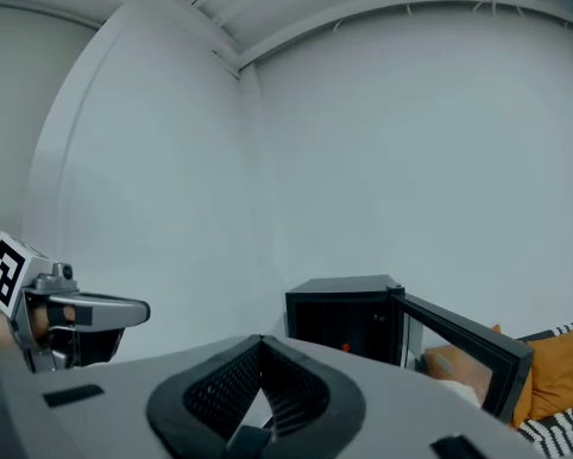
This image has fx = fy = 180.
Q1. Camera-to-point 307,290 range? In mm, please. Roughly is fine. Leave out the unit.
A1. 633

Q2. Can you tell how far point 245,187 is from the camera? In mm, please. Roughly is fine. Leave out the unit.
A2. 1092

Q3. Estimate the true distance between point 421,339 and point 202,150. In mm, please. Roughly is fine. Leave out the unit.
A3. 1129

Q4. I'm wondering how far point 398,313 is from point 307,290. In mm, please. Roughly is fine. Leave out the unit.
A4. 315

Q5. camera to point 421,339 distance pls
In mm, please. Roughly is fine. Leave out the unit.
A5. 340

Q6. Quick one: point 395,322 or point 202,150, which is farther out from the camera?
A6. point 202,150

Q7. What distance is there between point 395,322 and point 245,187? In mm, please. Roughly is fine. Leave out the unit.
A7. 1011

